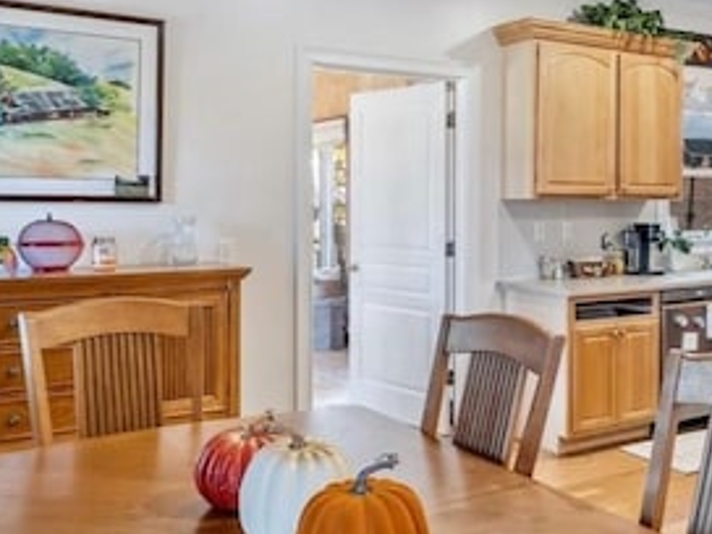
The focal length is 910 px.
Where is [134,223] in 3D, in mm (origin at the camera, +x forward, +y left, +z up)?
(4210, 949, 198)

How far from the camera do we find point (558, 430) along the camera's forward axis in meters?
4.79

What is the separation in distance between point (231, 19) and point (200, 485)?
310 cm

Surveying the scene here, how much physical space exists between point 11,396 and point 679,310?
346 centimetres

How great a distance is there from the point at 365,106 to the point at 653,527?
450cm

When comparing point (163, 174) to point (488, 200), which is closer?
point (163, 174)

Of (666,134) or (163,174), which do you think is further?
(666,134)

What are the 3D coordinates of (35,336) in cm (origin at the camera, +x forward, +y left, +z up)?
(235, 76, -16)

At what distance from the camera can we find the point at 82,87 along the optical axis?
13.3 feet

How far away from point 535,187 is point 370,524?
394 cm

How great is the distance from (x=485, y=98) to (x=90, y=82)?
2108 millimetres

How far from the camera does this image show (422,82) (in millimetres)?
5204

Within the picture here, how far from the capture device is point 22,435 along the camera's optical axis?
356 centimetres

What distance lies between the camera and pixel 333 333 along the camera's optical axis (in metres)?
8.82

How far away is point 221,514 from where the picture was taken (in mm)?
1686

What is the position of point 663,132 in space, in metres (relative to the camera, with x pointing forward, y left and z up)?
(5.32, -1.87, 0.82)

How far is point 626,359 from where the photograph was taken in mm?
4900

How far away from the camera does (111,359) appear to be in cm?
250

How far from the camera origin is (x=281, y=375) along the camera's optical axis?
4584 millimetres

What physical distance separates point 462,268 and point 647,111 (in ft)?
4.91

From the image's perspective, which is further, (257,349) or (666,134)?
(666,134)
